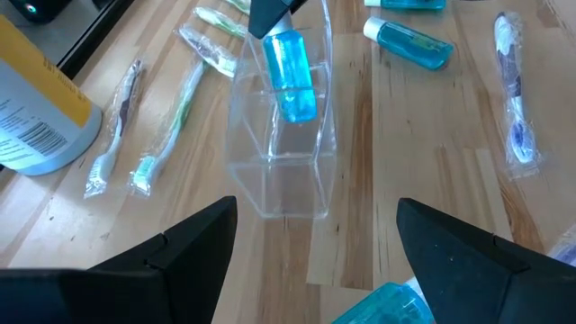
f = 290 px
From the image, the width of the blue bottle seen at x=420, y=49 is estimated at 3 centimeters.
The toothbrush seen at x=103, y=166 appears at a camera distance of 29 centimeters.
